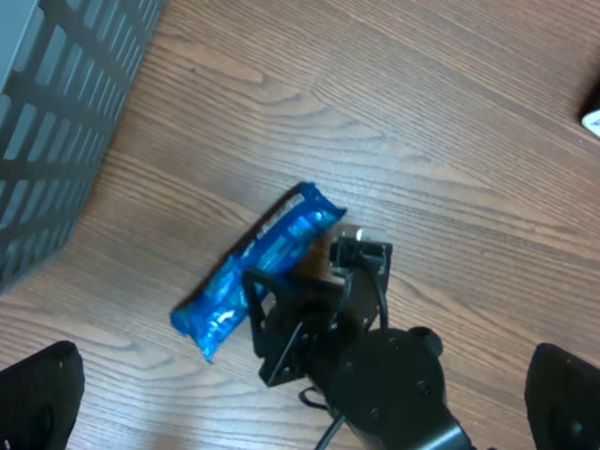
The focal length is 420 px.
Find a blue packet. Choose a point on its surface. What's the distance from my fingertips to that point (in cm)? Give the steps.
Where the fingertips would meet: at (294, 366), depth ≈ 9.5 cm
Blue packet: at (206, 319), depth ≈ 38.5 cm
Ahead = object depth - fingertip depth = 38.5 - 9.5 = 29.0 cm
Right of the fingertips ≈ -8.3 cm
Down from the fingertips ≈ 6.0 cm
Distance = sqrt(ahead^2 + right^2 + down^2) = sqrt(29.0^2 + (-8.3)^2 + 6.0^2) = 30.8 cm
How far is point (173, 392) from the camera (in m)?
0.41
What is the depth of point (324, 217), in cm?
39.0
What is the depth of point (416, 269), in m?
0.44
